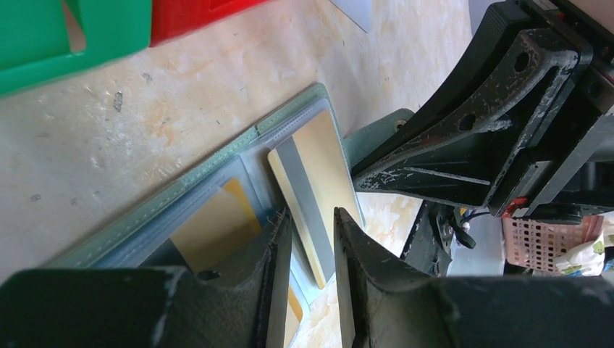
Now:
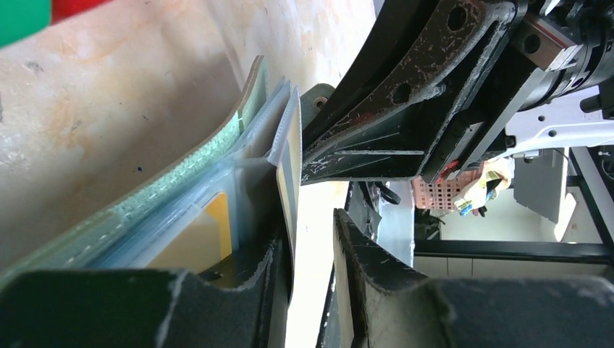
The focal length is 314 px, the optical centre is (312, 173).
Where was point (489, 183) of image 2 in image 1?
[608, 250]
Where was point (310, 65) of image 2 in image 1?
[386, 93]
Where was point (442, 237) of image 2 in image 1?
hidden
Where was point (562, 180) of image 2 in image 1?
out of view
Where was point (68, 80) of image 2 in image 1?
[166, 88]
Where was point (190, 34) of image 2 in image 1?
[267, 59]
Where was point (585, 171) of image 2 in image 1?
out of view
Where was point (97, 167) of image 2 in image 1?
[175, 153]
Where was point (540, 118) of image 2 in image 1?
out of view
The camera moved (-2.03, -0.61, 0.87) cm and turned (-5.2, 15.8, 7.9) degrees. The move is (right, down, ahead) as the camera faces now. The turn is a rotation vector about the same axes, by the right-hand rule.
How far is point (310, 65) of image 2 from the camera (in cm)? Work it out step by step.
Match in image 1: (386, 93)
Lens distortion: small
Without the rotation = (386, 93) rotated by (5.2, -15.8, -7.9) degrees = (285, 60)
Shift in x = 285 - 310 = -25 px
Pixels from centre = 285 - 312 = -27 px
Depth = (focal length * move right - pixels from centre * move ahead) / shift = (314 * (-2.03) - (-27) * 0.87) / (-25) = (-637.42 - (-23.49)) / (-25) = -613.93 / (-25) = 24.6 cm
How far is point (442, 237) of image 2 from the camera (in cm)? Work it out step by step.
Match in image 1: hidden, so can't triangulate
Estimated depth ≈ 435.1 cm
